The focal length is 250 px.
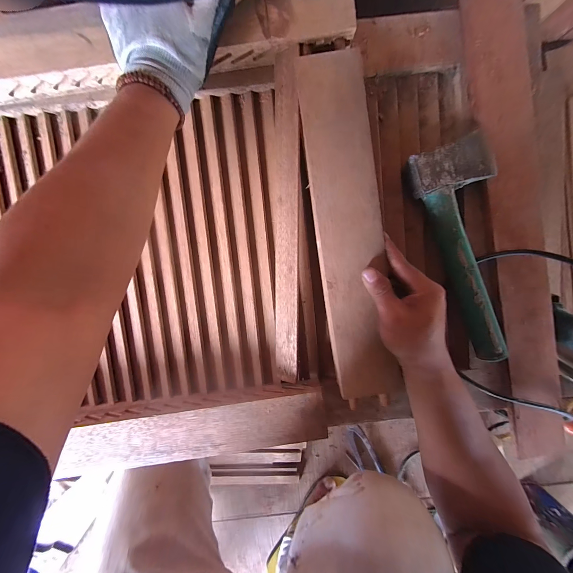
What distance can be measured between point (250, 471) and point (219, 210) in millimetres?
510

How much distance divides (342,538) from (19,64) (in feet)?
1.91

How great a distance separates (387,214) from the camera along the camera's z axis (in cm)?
33.2

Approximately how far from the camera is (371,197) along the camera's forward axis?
0.924 feet

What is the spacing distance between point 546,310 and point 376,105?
0.33 metres

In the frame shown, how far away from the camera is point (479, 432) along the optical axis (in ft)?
0.89

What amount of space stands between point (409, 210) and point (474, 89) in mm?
151

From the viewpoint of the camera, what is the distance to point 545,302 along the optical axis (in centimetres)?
31.8

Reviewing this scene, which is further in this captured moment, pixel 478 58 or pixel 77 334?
pixel 478 58

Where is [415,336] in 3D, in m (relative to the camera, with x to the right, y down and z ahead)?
(0.127, 0.050, 0.252)

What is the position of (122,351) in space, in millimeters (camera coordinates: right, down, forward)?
(-223, 88, 347)

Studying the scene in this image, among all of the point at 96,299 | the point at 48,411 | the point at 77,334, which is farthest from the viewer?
the point at 96,299

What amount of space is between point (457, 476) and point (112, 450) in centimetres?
39.6

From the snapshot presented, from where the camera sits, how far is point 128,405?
341 millimetres

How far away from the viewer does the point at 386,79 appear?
31.1 centimetres

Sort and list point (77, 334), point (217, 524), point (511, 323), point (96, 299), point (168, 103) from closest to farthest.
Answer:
point (77, 334), point (96, 299), point (168, 103), point (511, 323), point (217, 524)

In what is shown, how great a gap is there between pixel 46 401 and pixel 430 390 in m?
0.32

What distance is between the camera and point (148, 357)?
1.148 ft

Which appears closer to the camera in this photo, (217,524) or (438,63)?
(438,63)

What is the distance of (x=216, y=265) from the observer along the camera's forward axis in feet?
1.11

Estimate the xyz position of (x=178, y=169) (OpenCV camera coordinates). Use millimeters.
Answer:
(-137, -148, 323)

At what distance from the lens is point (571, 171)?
441 millimetres

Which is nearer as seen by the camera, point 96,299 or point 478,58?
point 96,299
